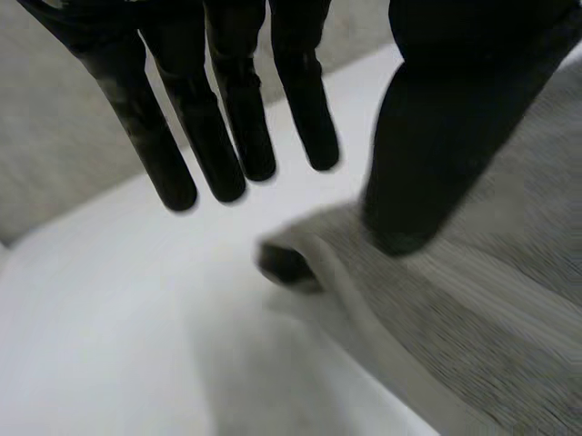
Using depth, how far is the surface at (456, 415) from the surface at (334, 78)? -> 26.4 in
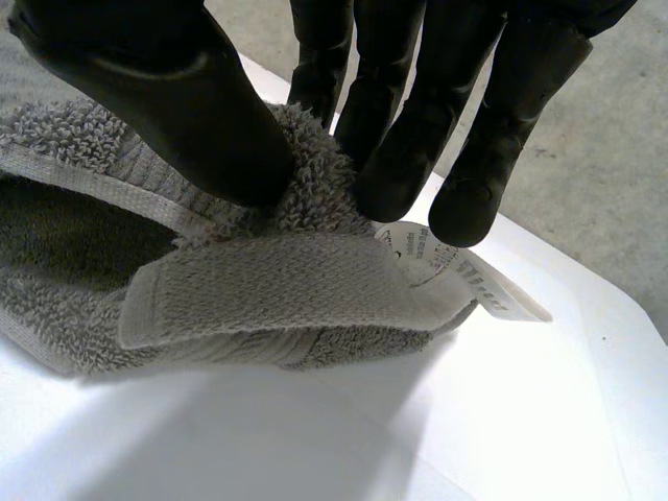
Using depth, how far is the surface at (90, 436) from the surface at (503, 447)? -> 7.1 in
